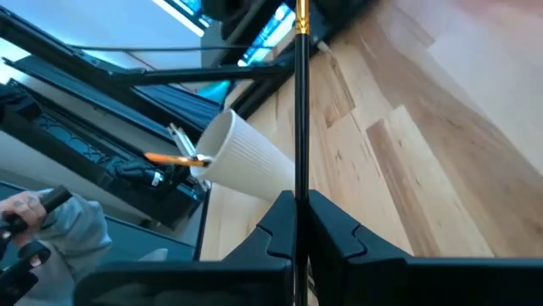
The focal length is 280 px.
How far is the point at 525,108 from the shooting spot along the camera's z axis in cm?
18.2

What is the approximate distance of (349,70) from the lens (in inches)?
14.07

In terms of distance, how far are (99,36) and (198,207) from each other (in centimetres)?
212.2

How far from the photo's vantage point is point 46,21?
2.732 metres

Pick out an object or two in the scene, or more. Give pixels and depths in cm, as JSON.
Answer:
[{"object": "thin dark brush", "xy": [299, 110], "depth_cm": 9.9}]

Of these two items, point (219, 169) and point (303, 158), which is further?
point (219, 169)

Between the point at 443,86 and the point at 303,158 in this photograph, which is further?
the point at 443,86

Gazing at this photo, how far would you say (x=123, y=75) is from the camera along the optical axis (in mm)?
470

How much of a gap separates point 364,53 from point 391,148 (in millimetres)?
158

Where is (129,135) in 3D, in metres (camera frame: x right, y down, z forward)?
(-1.370, -0.163, 2.544)

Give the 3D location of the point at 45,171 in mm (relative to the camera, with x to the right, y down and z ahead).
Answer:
(-1764, 138, 2076)

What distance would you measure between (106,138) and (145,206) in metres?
0.742

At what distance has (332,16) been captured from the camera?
418 millimetres

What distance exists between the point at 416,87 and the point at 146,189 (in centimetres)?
65.3

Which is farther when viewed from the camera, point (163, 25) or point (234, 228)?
point (163, 25)

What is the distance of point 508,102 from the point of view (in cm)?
19.2

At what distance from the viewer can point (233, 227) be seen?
393 mm

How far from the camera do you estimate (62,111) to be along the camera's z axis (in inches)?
88.56
